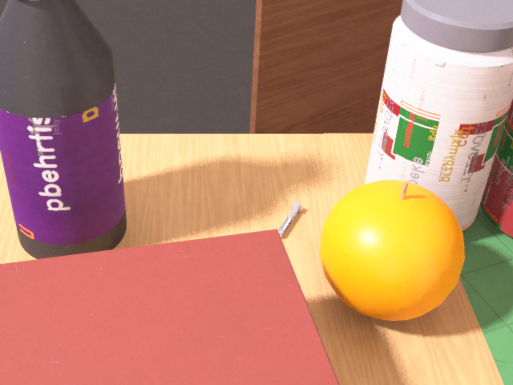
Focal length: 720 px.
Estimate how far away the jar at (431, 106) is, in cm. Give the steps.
Real size ~ 6.6 cm
Endpoints: (380, 97), (505, 120)
Size in pixels = sqrt((505 - 380)**2 + (120 - 97)**2) = 127 px
Depth = focal length * real size / size in pixels = 720 * 6.6 / 127 = 37.4 cm
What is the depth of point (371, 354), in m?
0.357
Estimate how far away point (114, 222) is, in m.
0.398
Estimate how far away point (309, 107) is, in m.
1.252
